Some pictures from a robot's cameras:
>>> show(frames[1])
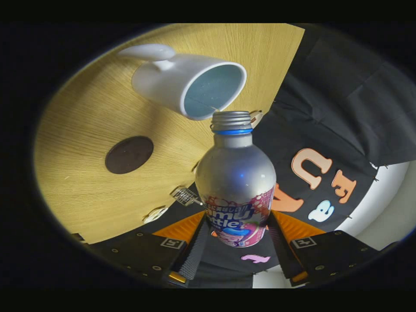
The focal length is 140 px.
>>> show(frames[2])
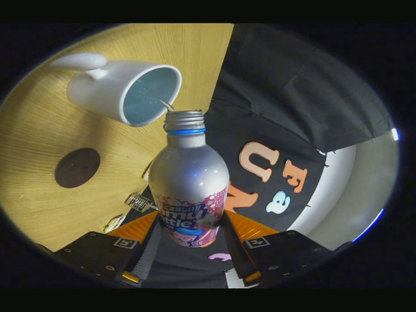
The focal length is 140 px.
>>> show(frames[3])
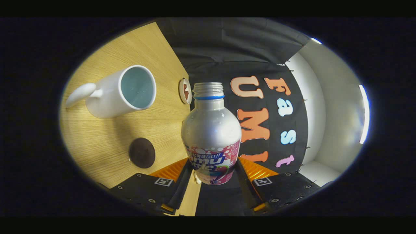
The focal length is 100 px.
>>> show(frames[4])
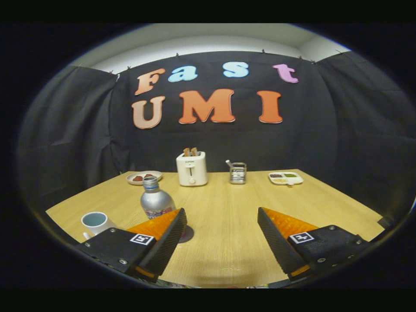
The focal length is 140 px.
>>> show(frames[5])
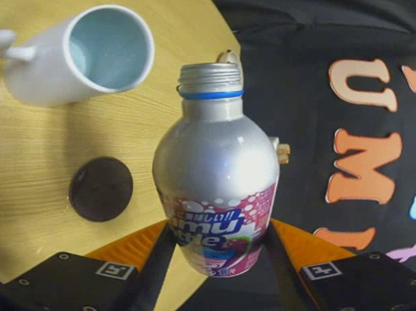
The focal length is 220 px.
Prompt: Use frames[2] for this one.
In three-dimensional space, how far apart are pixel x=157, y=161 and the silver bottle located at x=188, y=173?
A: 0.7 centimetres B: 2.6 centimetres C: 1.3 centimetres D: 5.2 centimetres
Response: B

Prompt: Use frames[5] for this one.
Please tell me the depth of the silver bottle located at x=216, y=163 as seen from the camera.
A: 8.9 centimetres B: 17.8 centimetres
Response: A

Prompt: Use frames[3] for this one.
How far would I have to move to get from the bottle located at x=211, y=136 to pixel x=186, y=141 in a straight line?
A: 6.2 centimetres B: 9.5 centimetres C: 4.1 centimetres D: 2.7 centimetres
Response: D

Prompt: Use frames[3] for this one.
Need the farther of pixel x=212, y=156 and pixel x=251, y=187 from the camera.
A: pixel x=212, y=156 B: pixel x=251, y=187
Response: A

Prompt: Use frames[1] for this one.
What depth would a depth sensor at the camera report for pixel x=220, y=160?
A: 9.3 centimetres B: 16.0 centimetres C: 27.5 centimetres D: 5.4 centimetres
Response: A

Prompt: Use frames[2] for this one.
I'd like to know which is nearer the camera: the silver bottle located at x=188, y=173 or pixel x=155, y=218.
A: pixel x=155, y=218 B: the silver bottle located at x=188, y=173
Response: B

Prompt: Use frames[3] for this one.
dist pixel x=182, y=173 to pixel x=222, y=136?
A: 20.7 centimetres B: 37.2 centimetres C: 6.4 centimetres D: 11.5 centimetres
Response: C

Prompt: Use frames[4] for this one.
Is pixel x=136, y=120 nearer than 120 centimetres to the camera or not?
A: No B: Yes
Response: B

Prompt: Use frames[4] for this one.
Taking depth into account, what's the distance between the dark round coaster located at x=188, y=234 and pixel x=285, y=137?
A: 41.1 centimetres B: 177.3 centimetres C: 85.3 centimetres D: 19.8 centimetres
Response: C

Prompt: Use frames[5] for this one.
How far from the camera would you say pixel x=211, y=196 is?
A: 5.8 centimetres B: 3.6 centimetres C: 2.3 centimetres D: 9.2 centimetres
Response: D

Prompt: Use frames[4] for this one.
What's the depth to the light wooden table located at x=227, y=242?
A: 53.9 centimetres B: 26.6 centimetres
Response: B

